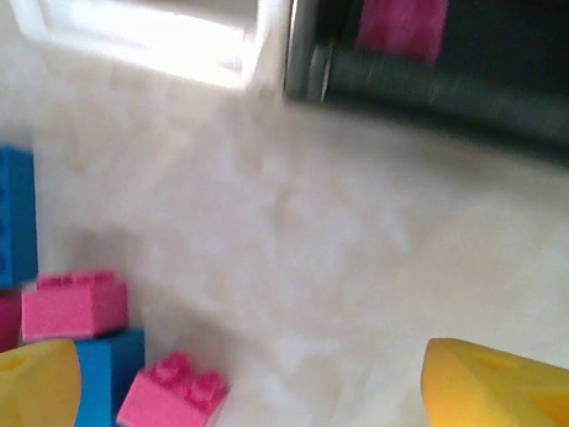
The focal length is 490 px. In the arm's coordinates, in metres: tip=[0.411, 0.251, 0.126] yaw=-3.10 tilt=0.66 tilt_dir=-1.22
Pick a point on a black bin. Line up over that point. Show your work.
Black bin: pixel (446, 90)
Where the gripper would land: (311, 311)
Offset right in the image ~ 0.052 m
Offset up in the image ~ 0.077 m
Image right, in the arm's axes = (cos(yaw), sin(yaw)) = (cos(-3.10), sin(-3.10)) = (-0.999, -0.042)
Image up, in the arm's axes = (-sin(yaw), cos(yaw)) = (0.042, -0.999)
Move = offset right * image right + offset up * image up = 0.052 * (-0.999, -0.042) + 0.077 * (0.042, -0.999) = (-0.049, -0.079) m
Goal = tip + move = (0.411, 0.251) + (-0.049, -0.079) = (0.362, 0.172) m
Distance to move = sqrt((-0.049)**2 + (-0.079)**2) = 0.093 m
Lined up before the move (within 0.02 m)? 0.093 >= 0.02, so no
